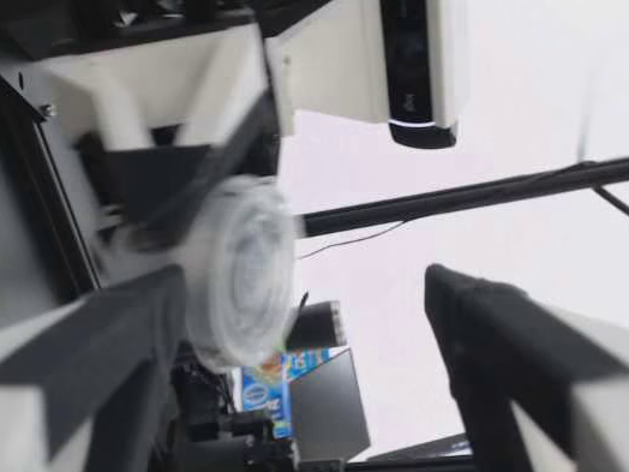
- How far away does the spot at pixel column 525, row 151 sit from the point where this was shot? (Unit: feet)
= 6
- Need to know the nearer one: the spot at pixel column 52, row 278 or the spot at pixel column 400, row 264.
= spot at pixel column 52, row 278
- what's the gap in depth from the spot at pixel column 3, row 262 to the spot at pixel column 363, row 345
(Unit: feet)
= 5
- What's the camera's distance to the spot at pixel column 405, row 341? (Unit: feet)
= 7
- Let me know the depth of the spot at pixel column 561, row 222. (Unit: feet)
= 6
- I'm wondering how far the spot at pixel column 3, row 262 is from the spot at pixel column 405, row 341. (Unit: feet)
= 5
